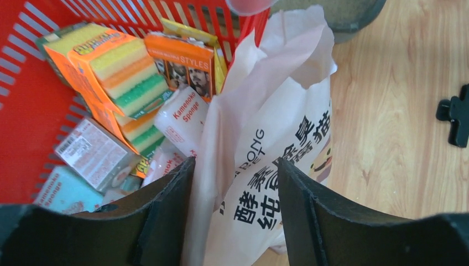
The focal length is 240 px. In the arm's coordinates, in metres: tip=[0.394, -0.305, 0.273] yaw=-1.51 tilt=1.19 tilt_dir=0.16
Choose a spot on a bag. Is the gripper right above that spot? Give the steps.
Bag: at (267, 122)
Going straight down, the gripper lands at: (236, 163)
Gap right in the image ≈ 0.019 m
Gap up in the image ≈ 0.031 m
Image right, in the arm's axes = (cos(yaw), sin(yaw)) = (cos(-1.51), sin(-1.51)) = (0.061, -0.998)
Image up, in the arm's axes = (-sin(yaw), cos(yaw)) = (0.998, 0.061)
Move = gap right * image right + gap up * image up = 0.019 * (0.061, -0.998) + 0.031 * (0.998, 0.061) = (0.032, -0.017) m
Goal = tip + move = (0.394, -0.305) + (0.032, -0.017) = (0.426, -0.322) m
Distance to move = sqrt(0.032^2 + (-0.017)^2) = 0.036 m
Lined up (within 0.02 m)? 0.036 >= 0.02, so no
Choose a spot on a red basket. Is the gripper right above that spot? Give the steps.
Red basket: at (41, 107)
Going straight down, the gripper lands at: (236, 163)
Gap right in the image ≈ -0.301 m
Gap up in the image ≈ 0.101 m
Image right, in the arm's axes = (cos(yaw), sin(yaw)) = (cos(-1.51), sin(-1.51)) = (0.061, -0.998)
Image up, in the arm's axes = (-sin(yaw), cos(yaw)) = (0.998, 0.061)
Move = gap right * image right + gap up * image up = -0.301 * (0.061, -0.998) + 0.101 * (0.998, 0.061) = (0.082, 0.307) m
Goal = tip + move = (0.394, -0.305) + (0.082, 0.307) = (0.476, 0.002) m
Distance to move = sqrt(0.082^2 + 0.307^2) = 0.318 m
Lined up (within 0.02 m)? 0.318 >= 0.02, so no
